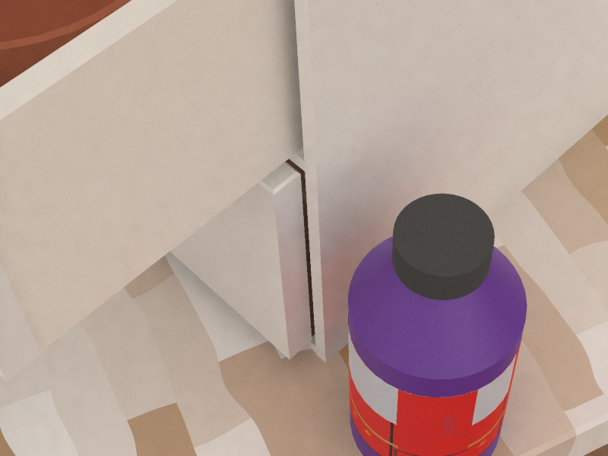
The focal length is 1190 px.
The z-distance from the camera to point (178, 225) is 34.8 cm.
From where the picture was taken, the bottle @ (433, 334) is about 36.2 cm away.
The additional distance from the camera to point (208, 290), beyond point (113, 261), is 15.5 cm.
The photo places point (441, 420) at a depth of 39.1 cm.
Point (318, 277) is at a depth of 41.9 cm.
The camera is separated from point (97, 17) by 34.3 cm.
